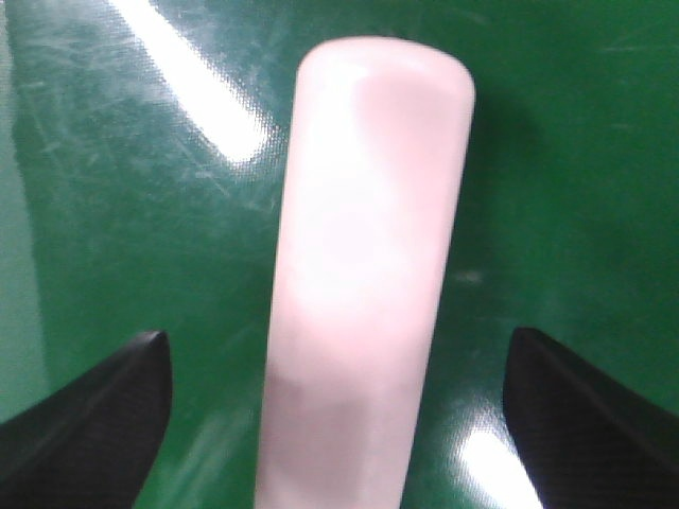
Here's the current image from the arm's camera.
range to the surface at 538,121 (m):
0.162
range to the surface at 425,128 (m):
0.109
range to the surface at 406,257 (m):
0.114
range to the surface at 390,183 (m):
0.110
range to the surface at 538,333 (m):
0.113
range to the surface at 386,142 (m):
0.109
